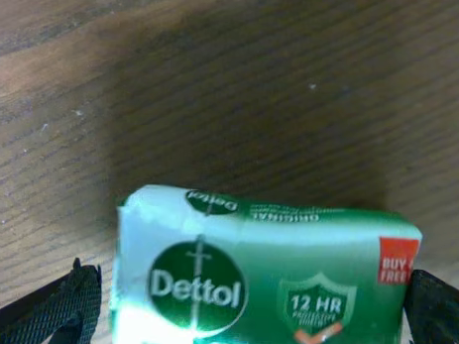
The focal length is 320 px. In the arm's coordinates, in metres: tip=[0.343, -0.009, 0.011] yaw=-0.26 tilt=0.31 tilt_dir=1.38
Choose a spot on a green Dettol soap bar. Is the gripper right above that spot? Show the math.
Green Dettol soap bar: pixel (265, 278)
Where the gripper would land: (251, 295)
Offset right in the picture ≈ 0.004 m
Offset up in the picture ≈ 0.008 m
Picture right, in the arm's axes = (cos(yaw), sin(yaw)) = (cos(-0.26), sin(-0.26)) = (0.966, -0.257)
Picture up, in the arm's axes = (-sin(yaw), cos(yaw)) = (0.257, 0.966)
Move = offset right · picture right + offset up · picture up = 0.004 · (0.966, -0.257) + 0.008 · (0.257, 0.966) = (0.006, 0.007) m
New position = tip + move = (0.343, -0.009) + (0.006, 0.007) = (0.349, -0.002) m
Distance to move = √(0.006² + 0.007²) = 0.009 m
Lined up (within 0.02 m)? 0.009 < 0.02, so yes
